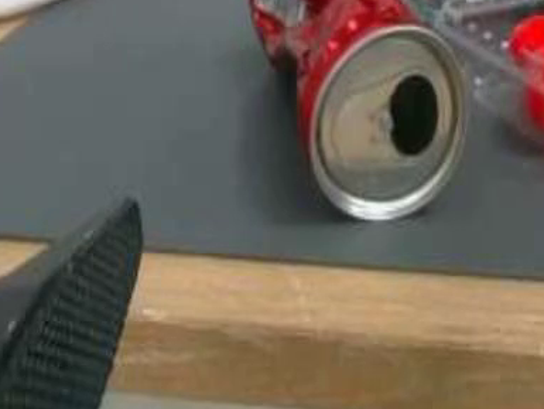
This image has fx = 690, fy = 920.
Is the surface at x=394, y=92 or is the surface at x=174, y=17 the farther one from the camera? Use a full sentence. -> Comparing how far the surface at x=394, y=92 and the surface at x=174, y=17 are from the camera, the farther is the surface at x=174, y=17.
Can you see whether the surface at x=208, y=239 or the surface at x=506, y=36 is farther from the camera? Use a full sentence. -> Comparing the surface at x=208, y=239 with the surface at x=506, y=36, the object at greater depth is the surface at x=506, y=36.
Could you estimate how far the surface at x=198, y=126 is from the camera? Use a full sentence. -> The distance from the camera to the surface at x=198, y=126 is 11.5 inches.
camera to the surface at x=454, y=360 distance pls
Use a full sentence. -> As far as I can tell, the surface at x=454, y=360 is 7.4 inches from the camera.
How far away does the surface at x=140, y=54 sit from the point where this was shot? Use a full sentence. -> The distance from the camera to the surface at x=140, y=54 is 14.0 inches.
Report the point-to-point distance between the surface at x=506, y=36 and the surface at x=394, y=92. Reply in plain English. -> Straight-line distance, the surface at x=506, y=36 to the surface at x=394, y=92: 4.5 inches.
